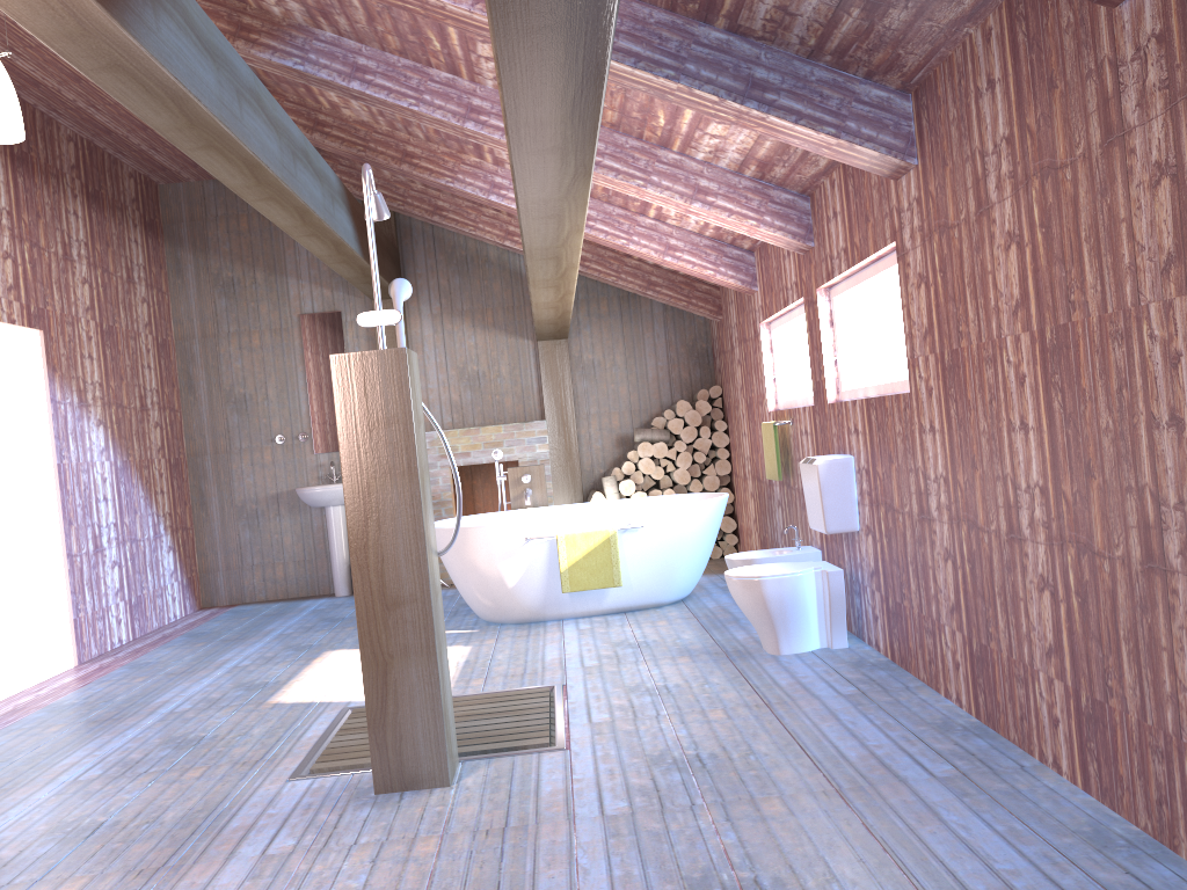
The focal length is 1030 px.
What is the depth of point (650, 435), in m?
8.504
